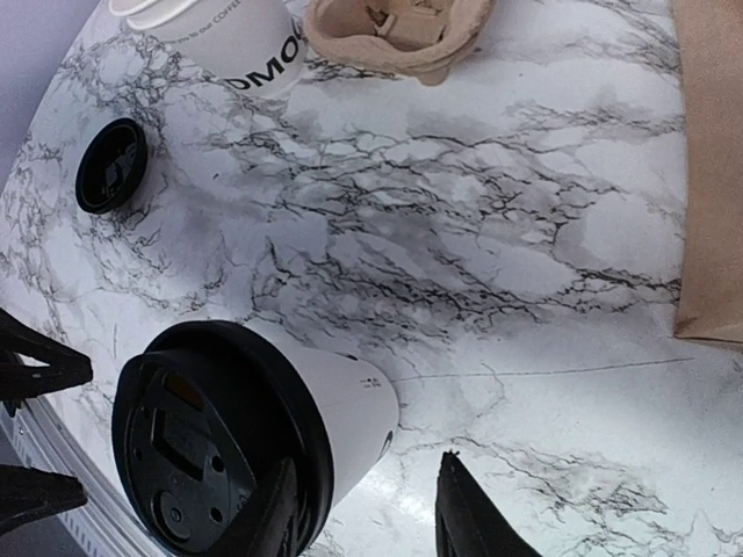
### Current distance from fingertips to the cup located at (249, 41)? A rough figure will do. Say it as you would aloud.
Twenty-four centimetres.

### The black lid located at (114, 159) — left of the gripper or not?
Yep.

### In the gripper's frame of reference, is the black lid located at (114, 159) up or down from the jaws' axis, and how much? A rough figure will do. Say it as you would aloud.
Up by five centimetres.

### would 41 centimetres of forward travel leave the gripper short of the black lid located at (114, 159)
Nope.

